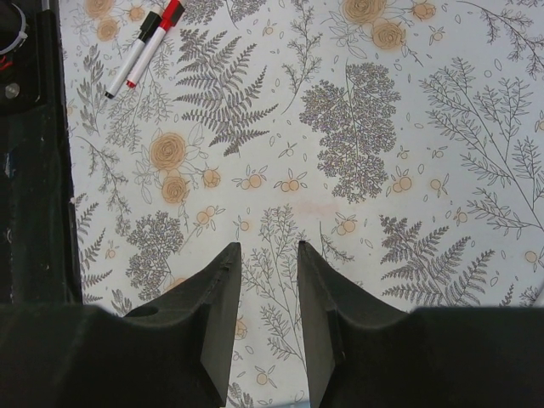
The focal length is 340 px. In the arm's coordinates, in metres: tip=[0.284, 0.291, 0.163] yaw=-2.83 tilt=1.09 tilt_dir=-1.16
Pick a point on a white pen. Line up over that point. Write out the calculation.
White pen: at (154, 19)
Going straight down, the gripper lands at: (303, 264)
Offset right in the picture ≈ -0.152 m
Offset up in the picture ≈ 0.258 m
Picture right, in the arm's axes = (cos(yaw), sin(yaw)) = (cos(-2.83), sin(-2.83)) = (-0.952, -0.307)
Picture up, in the arm's axes = (-sin(yaw), cos(yaw)) = (0.307, -0.952)
Move = offset right × picture right + offset up × picture up = -0.152 × (-0.952, -0.307) + 0.258 × (0.307, -0.952) = (0.224, -0.199) m
New position = tip + move = (0.284, 0.291) + (0.224, -0.199) = (0.508, 0.092) m
Distance to move = √(0.224² + (-0.199)²) = 0.300 m
Lined up before the move (within 0.02 m)? 0.300 ≥ 0.02, so no
